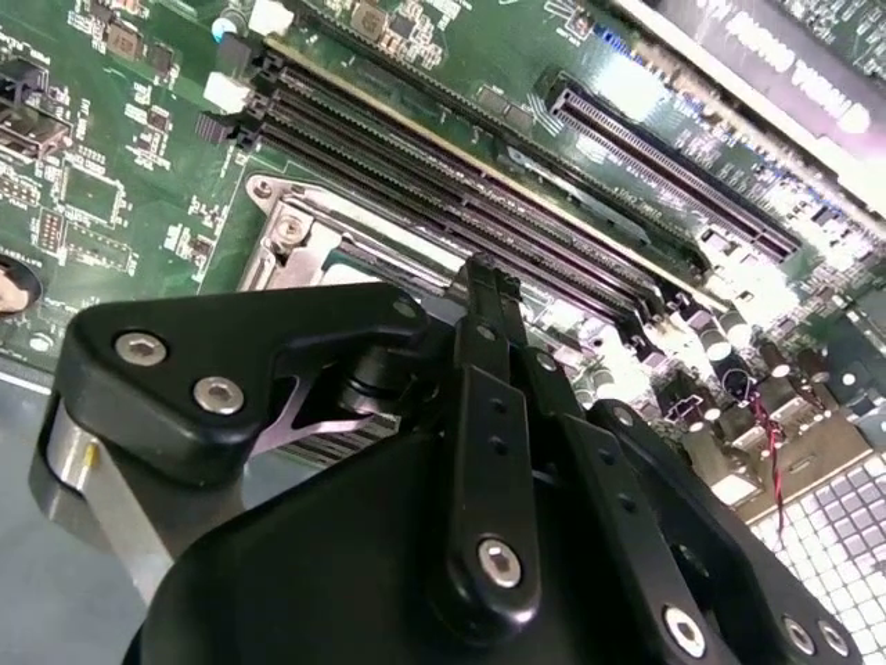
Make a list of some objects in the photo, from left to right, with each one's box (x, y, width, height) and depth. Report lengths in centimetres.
green circuit board: [0, 0, 874, 370], 16.9 cm
black expansion card slot: [548, 76, 254, 186], 13.9 cm
red wire: [750, 393, 35, 149], 20.6 cm

